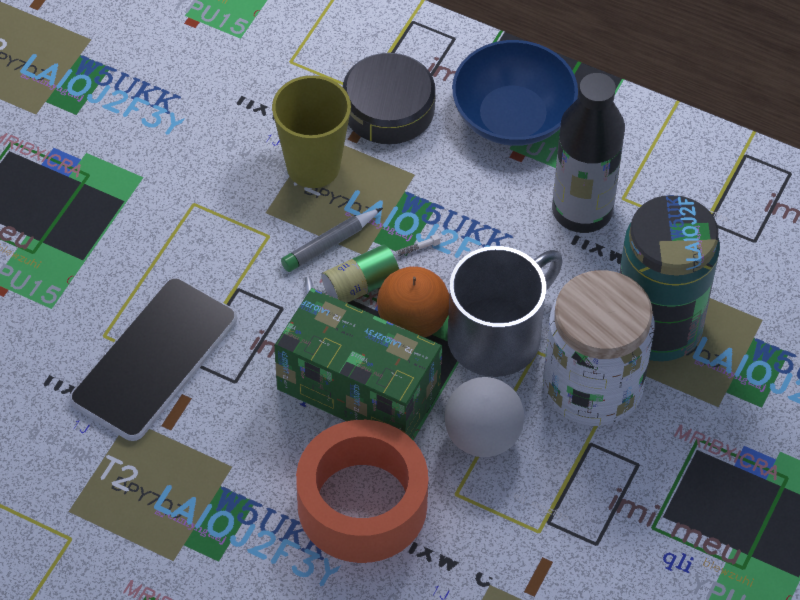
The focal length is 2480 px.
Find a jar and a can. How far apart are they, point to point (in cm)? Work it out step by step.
Jar: pixel (598, 348), depth ≈ 200.4 cm
Can: pixel (390, 98), depth ≈ 224.8 cm
Difference in the image plane ≈ 27.9 cm
Depth difference = 224.8 − 200.4 = 24.4 cm
Straight-line distance = √(difference in the image plane² + depth difference²) = √(27.9² + 24.4²) = 37.1 cm
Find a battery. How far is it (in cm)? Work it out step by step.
Pixel: (360, 274)
Edges: (326, 291), (395, 259)
Size in pixels = √((395 − 326)² + (291 − 259)²) = 76 px
Physical size ≈ 6.7 cm
Depth = focal length × physical size / size in pixels = 2480 × 6.7 / 76 = 218.6 cm
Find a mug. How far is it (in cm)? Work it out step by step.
Pixel: (498, 308)
Edges: (498, 376), (507, 247)
Size in pixels = √((507 − 498)² + (376 − 247)²) = 129 px
Physical size ≈ 11.1 cm
Depth = focal length × physical size / size in pixels = 2480 × 11.1 / 129 = 213.4 cm
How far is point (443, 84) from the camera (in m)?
2.302
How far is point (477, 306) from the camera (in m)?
2.164
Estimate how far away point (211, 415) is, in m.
2.106
